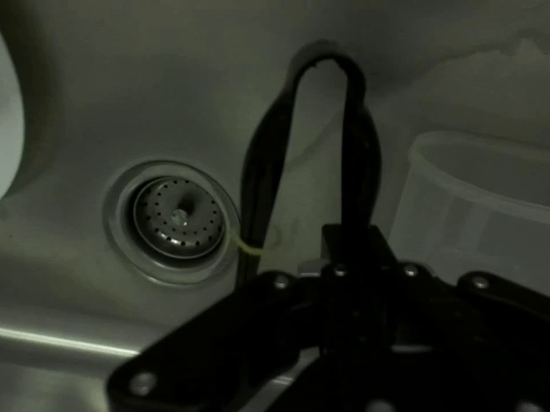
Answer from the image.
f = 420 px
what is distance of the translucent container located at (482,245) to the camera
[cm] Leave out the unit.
21.3

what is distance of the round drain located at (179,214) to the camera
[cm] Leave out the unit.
34.2

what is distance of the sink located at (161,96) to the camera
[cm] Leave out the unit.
30.2

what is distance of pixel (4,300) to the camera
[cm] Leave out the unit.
39.0

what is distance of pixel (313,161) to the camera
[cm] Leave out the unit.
30.8

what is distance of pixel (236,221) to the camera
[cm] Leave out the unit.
33.7

